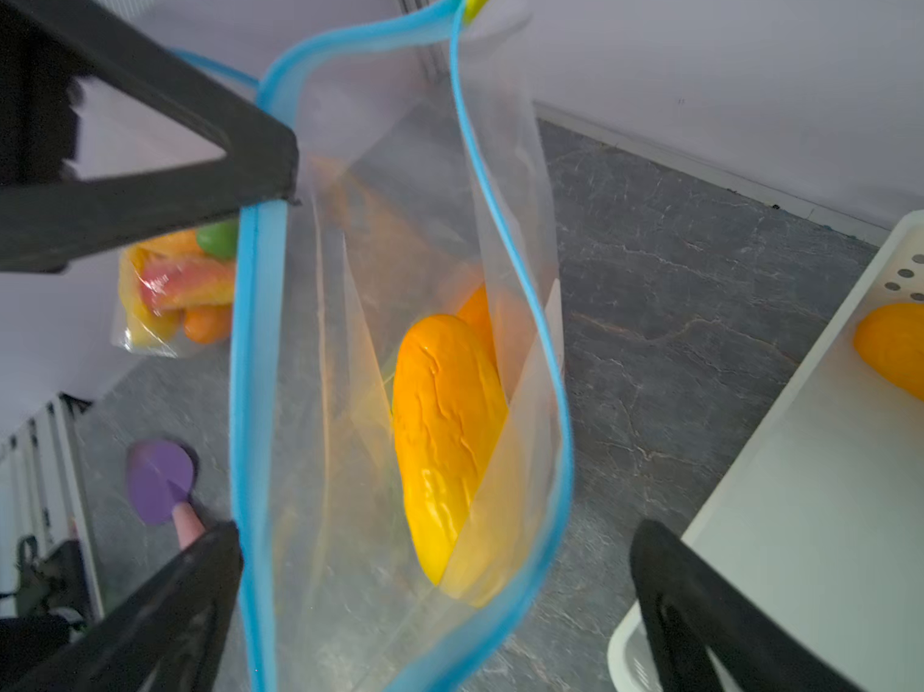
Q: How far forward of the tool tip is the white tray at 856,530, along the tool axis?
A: approx. 4.5 inches
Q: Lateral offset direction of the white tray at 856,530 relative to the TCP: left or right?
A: right
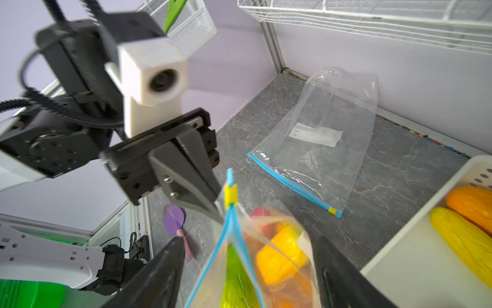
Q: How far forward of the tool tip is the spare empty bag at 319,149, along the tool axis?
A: approx. 13.2 inches
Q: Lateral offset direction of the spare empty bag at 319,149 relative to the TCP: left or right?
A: right
